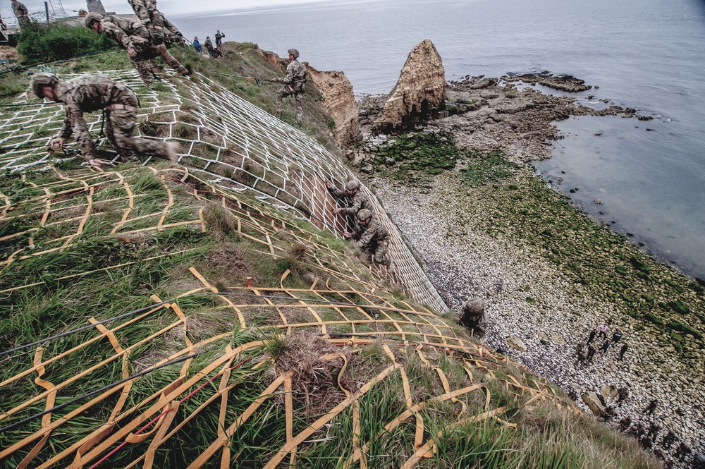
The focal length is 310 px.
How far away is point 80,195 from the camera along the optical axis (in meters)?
3.26

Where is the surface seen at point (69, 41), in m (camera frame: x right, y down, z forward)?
(-8.97, -6.10, 9.82)

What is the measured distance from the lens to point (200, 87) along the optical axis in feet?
25.7

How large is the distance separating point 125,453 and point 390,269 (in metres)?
5.08

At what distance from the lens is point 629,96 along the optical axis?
105 feet

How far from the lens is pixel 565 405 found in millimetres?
3633

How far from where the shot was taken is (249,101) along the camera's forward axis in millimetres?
10750

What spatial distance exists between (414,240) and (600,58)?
180 ft

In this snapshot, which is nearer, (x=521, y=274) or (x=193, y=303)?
(x=193, y=303)

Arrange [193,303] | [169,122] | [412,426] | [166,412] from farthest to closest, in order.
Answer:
[169,122]
[193,303]
[412,426]
[166,412]

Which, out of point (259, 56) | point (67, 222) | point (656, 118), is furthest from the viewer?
point (656, 118)

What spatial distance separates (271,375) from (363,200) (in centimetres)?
506

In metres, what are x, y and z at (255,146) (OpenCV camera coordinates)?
(-2.00, -1.82, 6.39)

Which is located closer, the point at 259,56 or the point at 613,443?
the point at 613,443

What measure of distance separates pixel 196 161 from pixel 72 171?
4.98 feet

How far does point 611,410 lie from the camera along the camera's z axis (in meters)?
7.39

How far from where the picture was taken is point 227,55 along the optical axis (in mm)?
16344

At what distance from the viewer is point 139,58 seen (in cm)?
664

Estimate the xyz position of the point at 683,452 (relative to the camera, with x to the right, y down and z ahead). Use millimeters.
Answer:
(7176, 4723, 6715)

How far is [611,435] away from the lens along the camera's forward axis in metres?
3.10

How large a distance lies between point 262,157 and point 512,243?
10765 mm

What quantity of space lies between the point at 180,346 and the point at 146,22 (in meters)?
9.12
